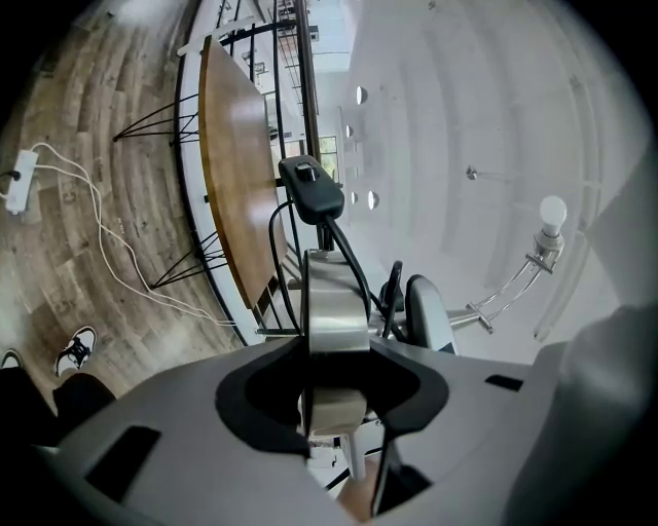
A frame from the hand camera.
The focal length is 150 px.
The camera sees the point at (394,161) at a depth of 4.25 metres.
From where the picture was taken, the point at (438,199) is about 3.00 metres away.
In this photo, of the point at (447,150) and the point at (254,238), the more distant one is the point at (447,150).
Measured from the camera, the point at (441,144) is 2.43 metres away.
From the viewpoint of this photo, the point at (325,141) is 5.82 metres away.
